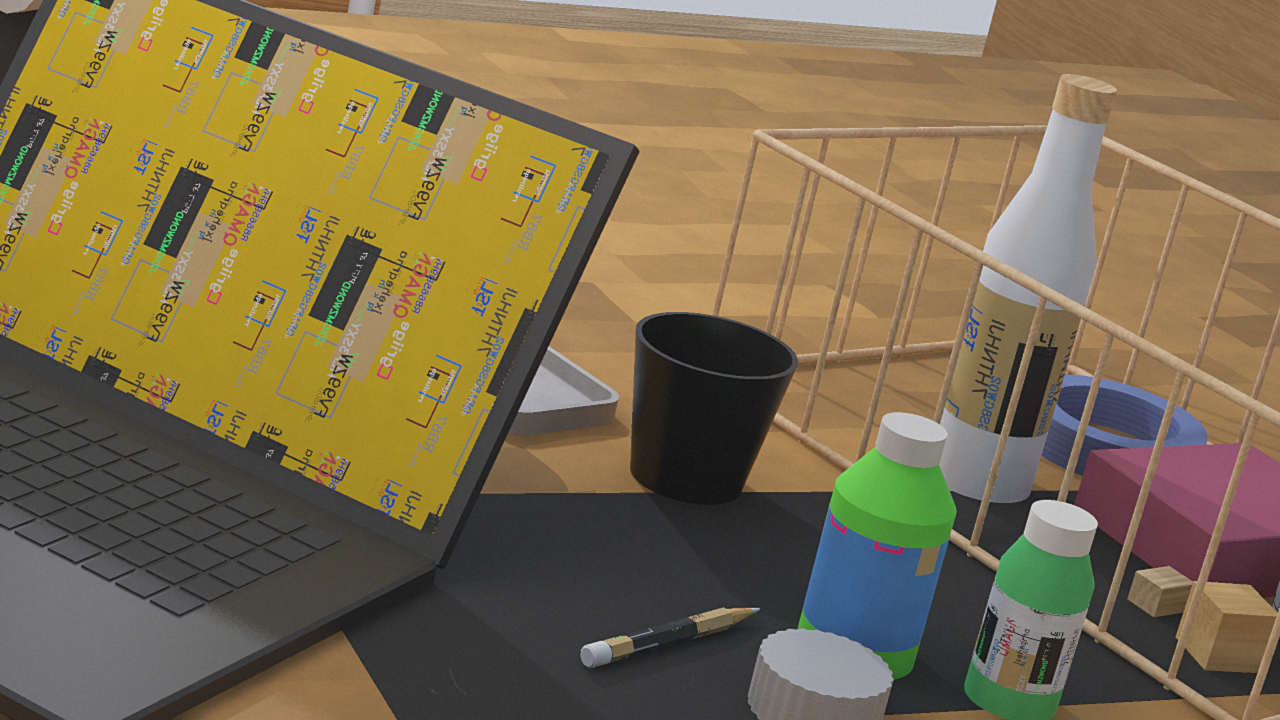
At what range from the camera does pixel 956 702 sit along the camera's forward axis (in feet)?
3.628

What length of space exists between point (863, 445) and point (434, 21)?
0.856 m

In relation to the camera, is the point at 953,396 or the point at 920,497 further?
the point at 953,396

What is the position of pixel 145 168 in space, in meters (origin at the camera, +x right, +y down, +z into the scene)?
(-0.245, -0.095, 1.211)

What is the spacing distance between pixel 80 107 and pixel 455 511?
30.7 cm

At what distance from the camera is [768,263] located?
64.38 inches

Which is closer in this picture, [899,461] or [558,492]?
[899,461]

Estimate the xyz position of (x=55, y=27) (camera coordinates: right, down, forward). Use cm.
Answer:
(-30.0, -17.0, 125.2)

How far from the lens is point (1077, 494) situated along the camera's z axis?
4.402 feet

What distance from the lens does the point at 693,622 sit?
110.5cm

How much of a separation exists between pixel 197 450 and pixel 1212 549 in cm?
47.9

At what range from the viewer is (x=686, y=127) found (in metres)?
1.905

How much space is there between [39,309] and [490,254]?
0.796ft

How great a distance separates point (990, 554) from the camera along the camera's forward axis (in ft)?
4.154

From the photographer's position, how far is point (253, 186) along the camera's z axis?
118.7 cm

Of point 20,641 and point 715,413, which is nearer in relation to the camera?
point 20,641

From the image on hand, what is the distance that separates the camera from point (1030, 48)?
20.379 feet
